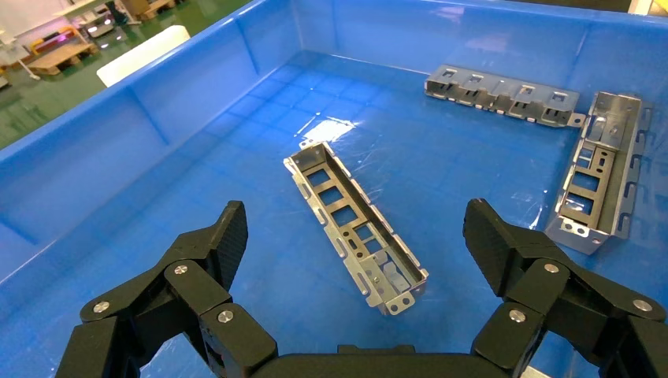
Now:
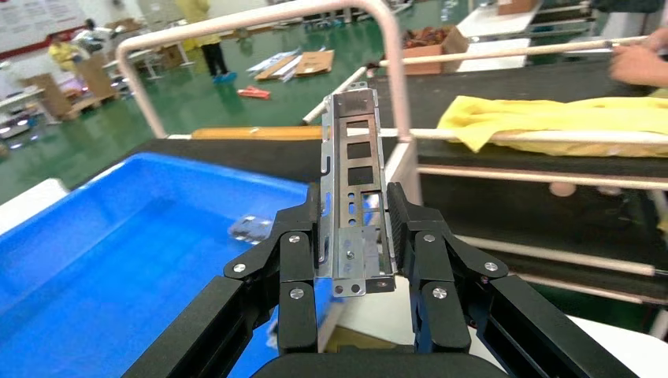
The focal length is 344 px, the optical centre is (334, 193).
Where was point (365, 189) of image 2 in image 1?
moved
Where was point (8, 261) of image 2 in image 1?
[155, 103]
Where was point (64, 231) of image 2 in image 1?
[207, 75]
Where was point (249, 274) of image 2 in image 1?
on the gripper
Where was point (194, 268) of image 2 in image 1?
[377, 132]
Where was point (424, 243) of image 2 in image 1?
on the gripper
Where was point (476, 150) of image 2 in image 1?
out of view
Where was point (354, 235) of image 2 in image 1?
moved
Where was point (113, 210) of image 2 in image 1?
[256, 59]
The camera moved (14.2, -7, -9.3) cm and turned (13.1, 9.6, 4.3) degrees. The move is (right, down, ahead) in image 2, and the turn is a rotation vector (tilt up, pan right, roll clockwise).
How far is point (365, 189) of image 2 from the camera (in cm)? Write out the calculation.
Same point in image 1: it moved, so can't triangulate
Depth by eye ≈ 16.0 cm
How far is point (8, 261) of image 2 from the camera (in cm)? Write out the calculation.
Same point in image 1: (155, 103)
Lens distortion: small
Without the rotation = (155, 103) rotated by (-13.1, -9.6, -4.3) degrees = (77, 195)
Disparity in x = 77 - 8 = 69 px
Pixels from centre = 77 - 334 = -257 px
Depth = (focal length × move right - pixels from centre × move ahead) / disparity = (344 × 14.2 - (-257) × (-9.3)) / 69 = (4884.8 - 2390.1) / 69 = 2494.7 / 69 = 36.2 cm
